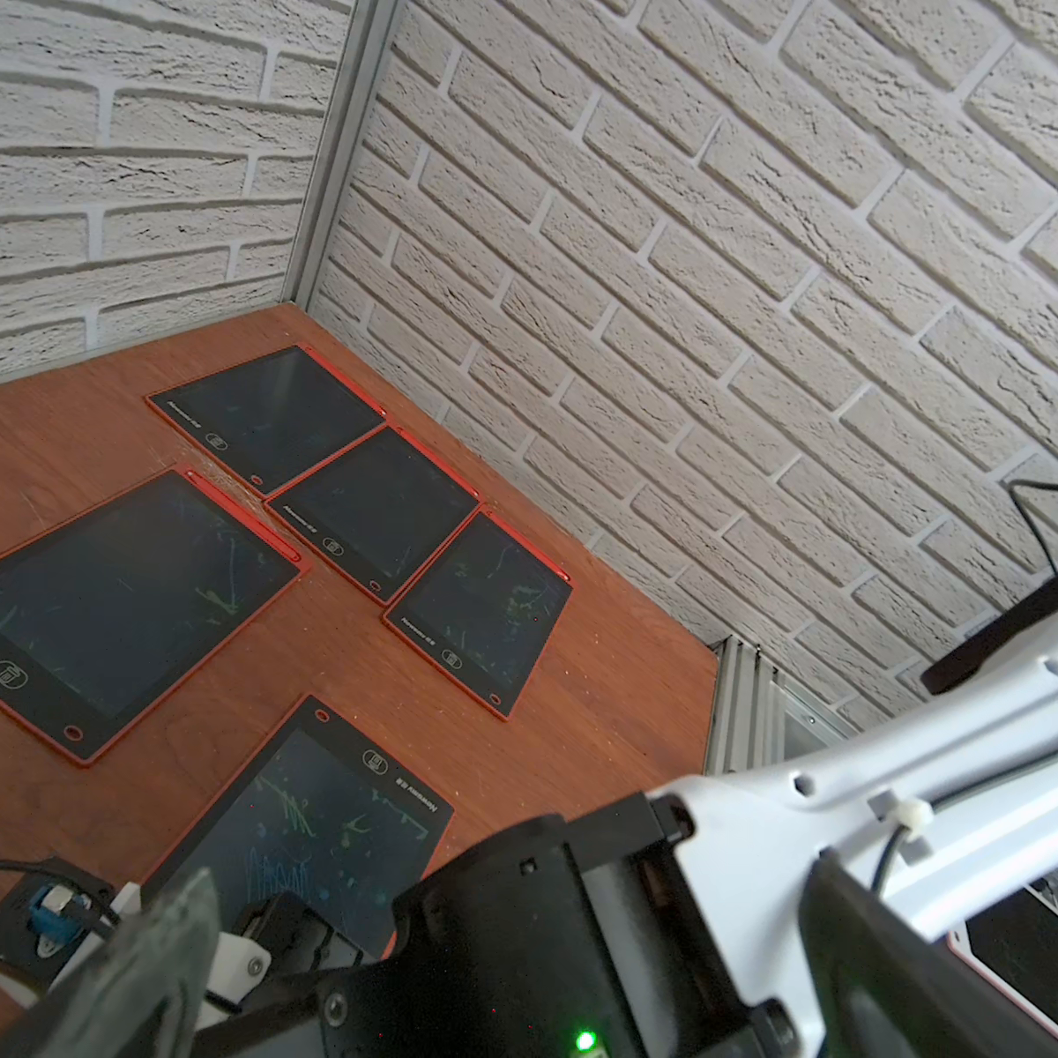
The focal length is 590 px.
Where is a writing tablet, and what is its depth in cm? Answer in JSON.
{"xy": [83, 622], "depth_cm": 40.2}
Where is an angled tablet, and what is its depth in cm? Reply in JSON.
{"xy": [271, 413], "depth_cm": 61.2}
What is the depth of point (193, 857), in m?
0.352
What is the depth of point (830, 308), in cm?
56.8
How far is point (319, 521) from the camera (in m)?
0.553
